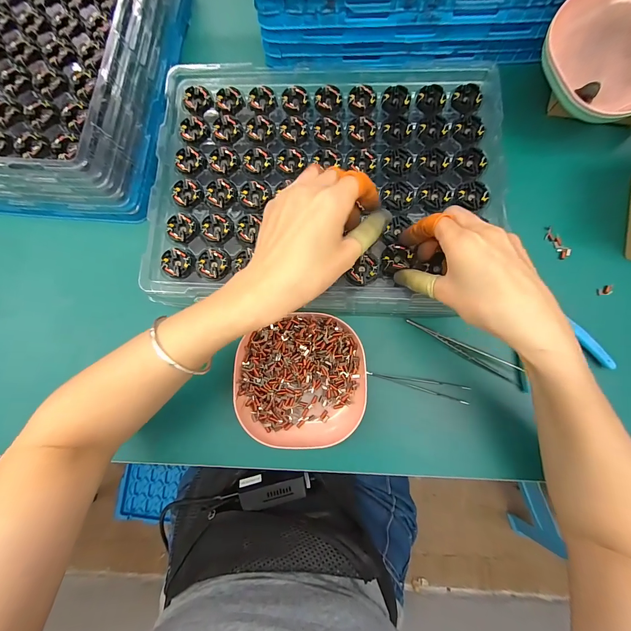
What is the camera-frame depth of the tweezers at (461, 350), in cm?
32.2
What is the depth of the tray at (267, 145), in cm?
32.8
